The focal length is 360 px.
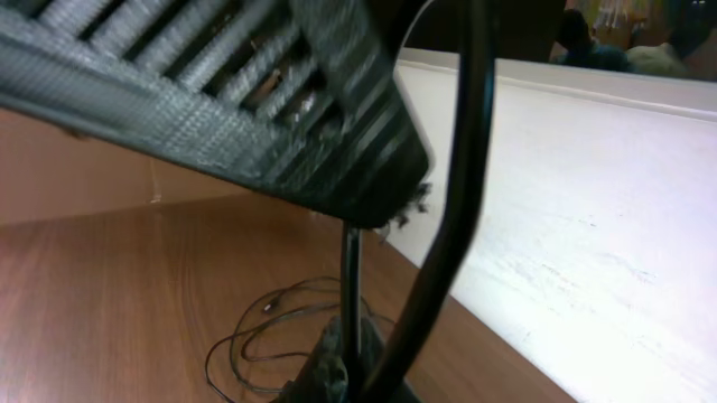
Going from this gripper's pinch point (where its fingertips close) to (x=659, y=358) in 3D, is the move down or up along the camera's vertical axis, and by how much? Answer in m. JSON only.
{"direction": "down", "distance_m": 0.132}

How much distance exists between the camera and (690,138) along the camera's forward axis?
33.5cm

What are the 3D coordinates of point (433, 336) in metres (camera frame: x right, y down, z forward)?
(0.117, 0.204, 0.547)

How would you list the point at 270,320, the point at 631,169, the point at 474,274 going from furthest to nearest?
1. the point at 474,274
2. the point at 270,320
3. the point at 631,169

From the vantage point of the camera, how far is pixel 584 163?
0.418m

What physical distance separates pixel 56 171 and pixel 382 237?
26.94 inches

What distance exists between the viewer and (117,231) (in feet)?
2.423

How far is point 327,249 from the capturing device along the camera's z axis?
74.6 centimetres

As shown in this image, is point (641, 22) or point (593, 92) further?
point (641, 22)

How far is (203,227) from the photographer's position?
0.781m

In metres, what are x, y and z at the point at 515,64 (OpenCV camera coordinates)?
(0.222, -0.190, 0.500)

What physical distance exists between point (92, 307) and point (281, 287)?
0.927 ft

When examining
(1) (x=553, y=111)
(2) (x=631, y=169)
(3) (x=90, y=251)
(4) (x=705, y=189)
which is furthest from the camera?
(3) (x=90, y=251)

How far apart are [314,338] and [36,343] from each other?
367mm

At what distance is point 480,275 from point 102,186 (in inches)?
31.10

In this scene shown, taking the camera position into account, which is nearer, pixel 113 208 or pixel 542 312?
pixel 542 312

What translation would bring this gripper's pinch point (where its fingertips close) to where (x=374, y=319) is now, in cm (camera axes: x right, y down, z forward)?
(3.1, 15.1, 47.7)

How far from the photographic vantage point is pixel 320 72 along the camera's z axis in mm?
46

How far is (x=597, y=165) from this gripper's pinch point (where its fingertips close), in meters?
0.421

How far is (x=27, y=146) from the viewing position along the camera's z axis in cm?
69.1

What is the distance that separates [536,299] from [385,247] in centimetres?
32.9

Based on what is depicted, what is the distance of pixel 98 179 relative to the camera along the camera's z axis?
0.774 metres

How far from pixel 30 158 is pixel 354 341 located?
895mm

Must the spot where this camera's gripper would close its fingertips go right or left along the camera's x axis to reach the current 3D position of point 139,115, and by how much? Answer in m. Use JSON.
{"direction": "left", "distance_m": 0.025}

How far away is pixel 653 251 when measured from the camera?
371mm

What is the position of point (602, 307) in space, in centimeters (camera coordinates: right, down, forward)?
(29.0, 12.5, 42.4)

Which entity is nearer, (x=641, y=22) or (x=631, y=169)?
(x=631, y=169)
